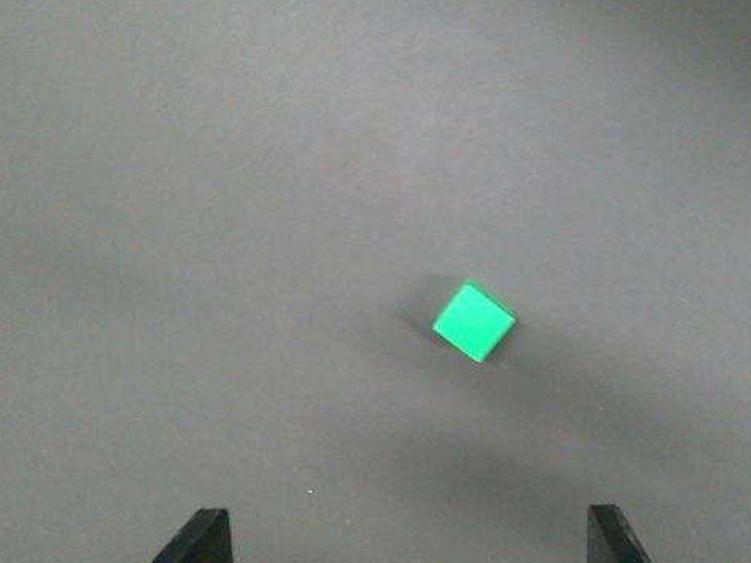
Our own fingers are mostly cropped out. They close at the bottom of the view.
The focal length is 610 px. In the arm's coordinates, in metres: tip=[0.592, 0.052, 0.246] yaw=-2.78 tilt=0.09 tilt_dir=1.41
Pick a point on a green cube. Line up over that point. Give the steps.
Green cube: pixel (474, 320)
Where the gripper would land: (451, 347)
Offset right in the image ≈ 0.015 m
Offset up in the image ≈ 0.022 m
Image right, in the arm's axes = (cos(yaw), sin(yaw)) = (cos(-2.78), sin(-2.78)) = (-0.935, -0.354)
Image up, in the arm's axes = (-sin(yaw), cos(yaw)) = (0.354, -0.935)
Move = offset right × image right + offset up × image up = 0.015 × (-0.935, -0.354) + 0.022 × (0.354, -0.935) = (-0.006, -0.026) m
New position = tip + move = (0.592, 0.052) + (-0.006, -0.026) = (0.586, 0.026) m
Distance to move = √((-0.006)² + (-0.026)²) = 0.027 m
Lined up before the move (within 0.02 m)? 0.027 ≥ 0.02, so no
